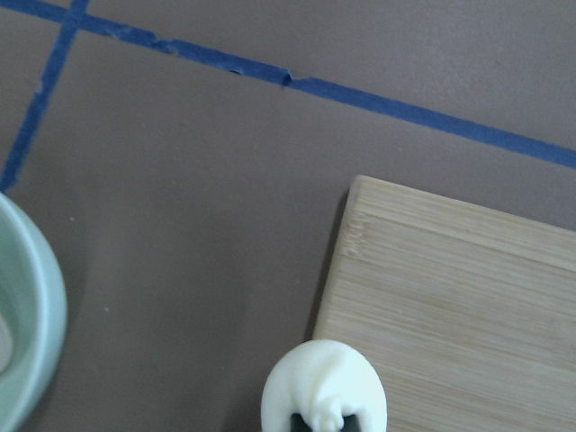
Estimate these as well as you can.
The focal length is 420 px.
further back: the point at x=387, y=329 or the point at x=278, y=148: The point at x=278, y=148.
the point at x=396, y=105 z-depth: 23.0 cm.
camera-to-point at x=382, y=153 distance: 22.5 cm.
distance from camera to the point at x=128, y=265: 21.6 cm.
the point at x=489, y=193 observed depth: 22.2 cm.
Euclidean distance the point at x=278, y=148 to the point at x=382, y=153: 5.7 cm.
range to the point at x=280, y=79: 23.2 cm.
